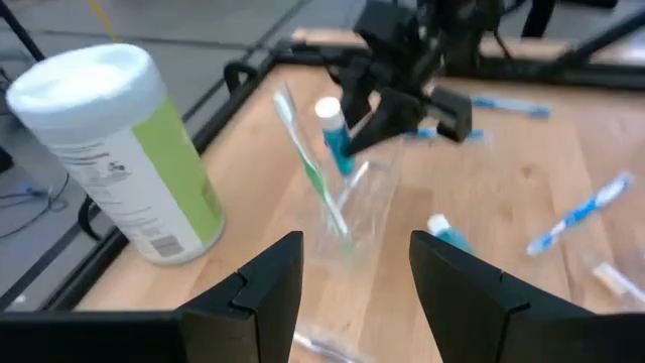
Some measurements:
**Is the blue-bristled toothbrush near (615, 190) nearer to the camera than the white cap near (328, 110), or the other way round?
(A) the blue-bristled toothbrush (B) the white cap**
B

**Between the white cap near (328, 110) and the blue-bristled toothbrush near (615, 190), what's the distance?
(A) 168mm (B) 246mm (C) 531mm (D) 361mm**
D

**Grasp planning: width of the white cap near (328, 110)?**
21mm.

